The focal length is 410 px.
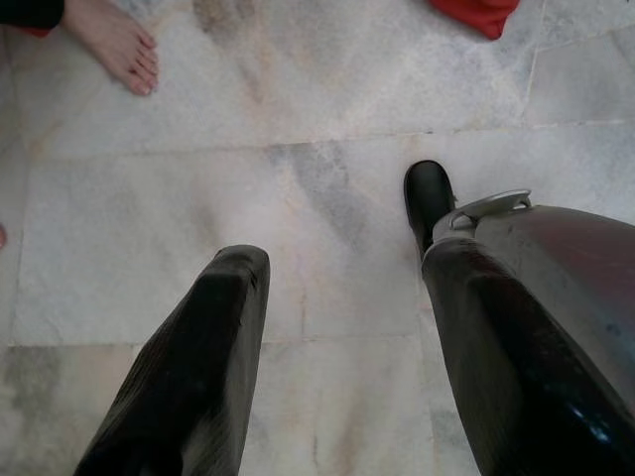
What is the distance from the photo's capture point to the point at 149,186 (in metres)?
0.664

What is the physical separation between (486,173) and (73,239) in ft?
2.250

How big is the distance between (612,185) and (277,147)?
0.504 metres

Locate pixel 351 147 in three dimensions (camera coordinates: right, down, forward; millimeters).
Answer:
(51, -137, 619)

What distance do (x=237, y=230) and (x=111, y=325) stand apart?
0.286 metres

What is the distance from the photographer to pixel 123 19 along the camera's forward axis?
618mm

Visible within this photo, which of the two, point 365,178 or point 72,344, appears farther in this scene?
point 72,344

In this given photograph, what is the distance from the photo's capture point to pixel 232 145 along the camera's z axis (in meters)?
0.641

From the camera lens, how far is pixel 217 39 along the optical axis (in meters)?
0.626

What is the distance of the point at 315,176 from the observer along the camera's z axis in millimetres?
631

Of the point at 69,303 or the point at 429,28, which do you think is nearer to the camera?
the point at 429,28

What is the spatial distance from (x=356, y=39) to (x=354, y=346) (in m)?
0.478

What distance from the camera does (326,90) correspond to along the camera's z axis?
614 millimetres

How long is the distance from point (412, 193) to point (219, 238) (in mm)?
315

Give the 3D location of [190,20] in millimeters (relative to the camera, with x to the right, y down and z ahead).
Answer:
(-199, -338, 628)

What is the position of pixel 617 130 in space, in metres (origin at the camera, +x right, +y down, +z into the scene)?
(0.435, -0.154, 0.579)

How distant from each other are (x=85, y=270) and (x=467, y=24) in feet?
2.377

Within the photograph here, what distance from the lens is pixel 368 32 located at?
598 mm

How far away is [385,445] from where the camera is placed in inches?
26.14

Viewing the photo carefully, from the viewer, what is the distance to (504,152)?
0.596 metres

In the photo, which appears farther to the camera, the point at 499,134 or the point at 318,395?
the point at 318,395
